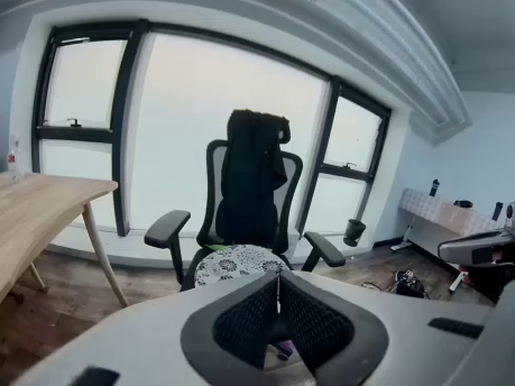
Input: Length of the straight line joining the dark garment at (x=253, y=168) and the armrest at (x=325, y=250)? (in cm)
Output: 51.2 cm.
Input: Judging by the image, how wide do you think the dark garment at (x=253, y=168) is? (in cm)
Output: 32.1 cm.
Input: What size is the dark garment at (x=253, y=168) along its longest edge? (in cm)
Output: 71.7 cm.
